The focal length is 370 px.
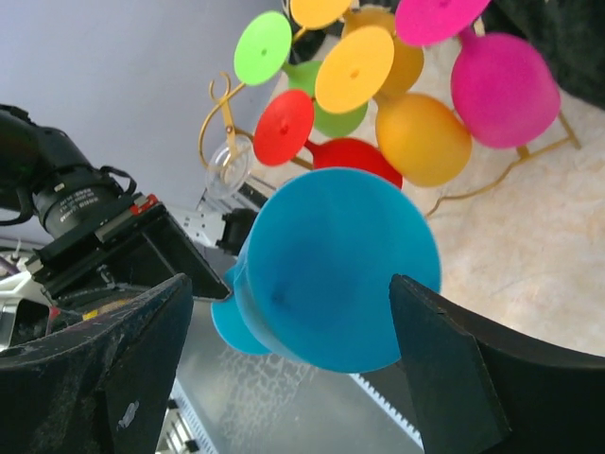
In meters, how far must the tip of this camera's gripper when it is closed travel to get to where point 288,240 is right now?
0.02

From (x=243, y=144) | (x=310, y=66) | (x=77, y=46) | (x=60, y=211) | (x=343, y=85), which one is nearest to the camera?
(x=60, y=211)

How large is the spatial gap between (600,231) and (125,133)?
2.806 ft

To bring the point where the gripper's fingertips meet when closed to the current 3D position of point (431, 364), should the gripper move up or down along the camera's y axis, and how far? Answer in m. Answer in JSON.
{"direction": "down", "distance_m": 0.018}

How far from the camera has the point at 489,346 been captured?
7.7 centimetres

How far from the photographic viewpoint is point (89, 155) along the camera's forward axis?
0.79 metres

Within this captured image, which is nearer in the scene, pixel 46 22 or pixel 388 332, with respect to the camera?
pixel 388 332

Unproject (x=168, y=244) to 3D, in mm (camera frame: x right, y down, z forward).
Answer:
(-101, 11, 281)

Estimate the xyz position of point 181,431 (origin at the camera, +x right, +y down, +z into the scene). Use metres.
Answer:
(-0.275, 0.461, 0.839)

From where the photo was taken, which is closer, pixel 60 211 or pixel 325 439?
pixel 60 211

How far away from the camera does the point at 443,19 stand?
0.25 meters

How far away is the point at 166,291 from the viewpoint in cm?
11.9

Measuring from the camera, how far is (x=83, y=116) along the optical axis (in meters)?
0.74

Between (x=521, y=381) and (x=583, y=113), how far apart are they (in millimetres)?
556

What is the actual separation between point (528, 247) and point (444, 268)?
4.51 inches

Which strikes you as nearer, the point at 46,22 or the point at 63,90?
the point at 46,22

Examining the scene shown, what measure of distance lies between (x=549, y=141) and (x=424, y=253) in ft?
1.50

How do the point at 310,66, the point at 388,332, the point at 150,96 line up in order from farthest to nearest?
the point at 150,96 → the point at 310,66 → the point at 388,332

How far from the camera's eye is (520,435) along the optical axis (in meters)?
0.07

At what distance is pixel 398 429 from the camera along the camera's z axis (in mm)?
540

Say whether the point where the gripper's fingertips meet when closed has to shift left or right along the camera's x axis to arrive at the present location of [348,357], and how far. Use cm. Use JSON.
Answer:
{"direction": "right", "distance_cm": 2.1}

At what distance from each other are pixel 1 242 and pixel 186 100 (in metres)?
0.49

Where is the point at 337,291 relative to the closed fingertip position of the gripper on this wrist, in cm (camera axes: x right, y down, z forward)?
(1.8, 0.6, 0.9)

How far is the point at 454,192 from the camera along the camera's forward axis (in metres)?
0.56

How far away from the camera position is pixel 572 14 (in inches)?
16.54

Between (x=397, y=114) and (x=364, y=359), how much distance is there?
263 mm

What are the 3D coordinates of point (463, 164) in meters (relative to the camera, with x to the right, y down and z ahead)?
(0.167, -0.068, 0.382)
